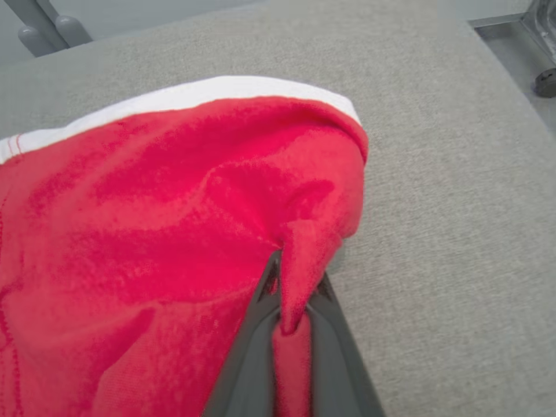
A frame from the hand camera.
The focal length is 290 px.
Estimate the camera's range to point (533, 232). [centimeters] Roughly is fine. 15 centimeters
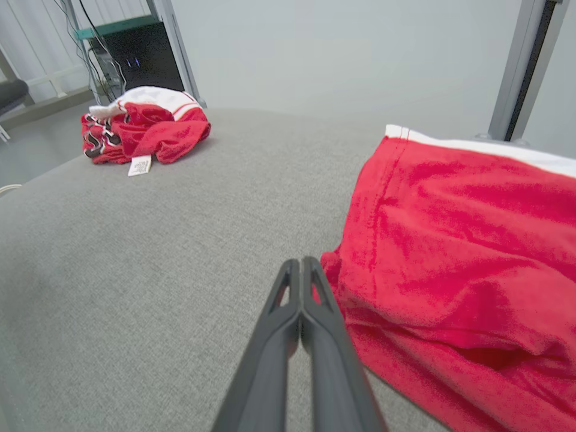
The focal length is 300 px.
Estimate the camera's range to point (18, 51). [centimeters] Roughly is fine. 220 centimeters
